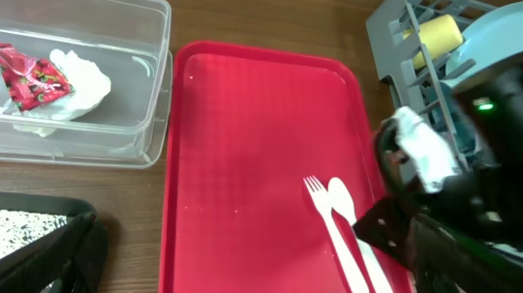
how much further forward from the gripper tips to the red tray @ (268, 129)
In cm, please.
32.7 centimeters

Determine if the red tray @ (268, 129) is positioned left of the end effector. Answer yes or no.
no

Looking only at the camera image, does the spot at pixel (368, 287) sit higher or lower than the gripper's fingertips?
lower

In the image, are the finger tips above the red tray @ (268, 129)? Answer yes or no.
no

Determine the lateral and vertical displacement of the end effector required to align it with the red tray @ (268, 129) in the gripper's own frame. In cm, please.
1.8 centimeters right / 13.8 centimeters down

